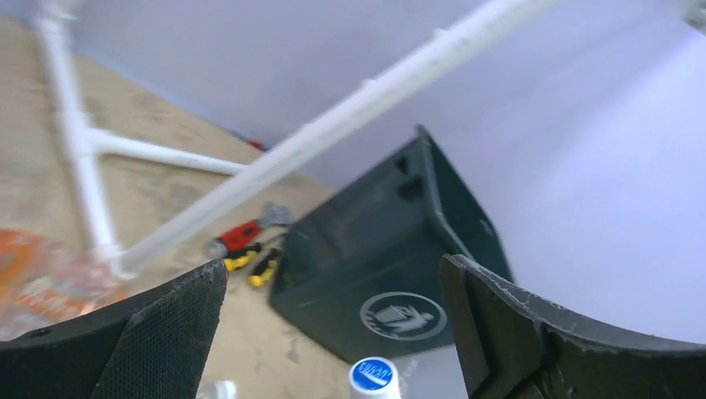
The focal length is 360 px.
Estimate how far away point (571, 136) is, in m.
0.847
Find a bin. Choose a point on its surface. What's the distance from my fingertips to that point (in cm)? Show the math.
Where the fingertips would meet: at (339, 260), depth ~ 14.8 cm
Bin: at (356, 288), depth ~ 54.1 cm
Forward = object depth - fingertip depth = 54.1 - 14.8 = 39.3 cm
Right of the fingertips ~ 0.6 cm
Down from the fingertips ~ 10.8 cm
Total distance = sqrt(forward**2 + right**2 + down**2) = sqrt(39.3**2 + 0.6**2 + 10.8**2) = 40.8 cm
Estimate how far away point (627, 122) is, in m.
0.790
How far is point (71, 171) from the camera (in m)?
0.438
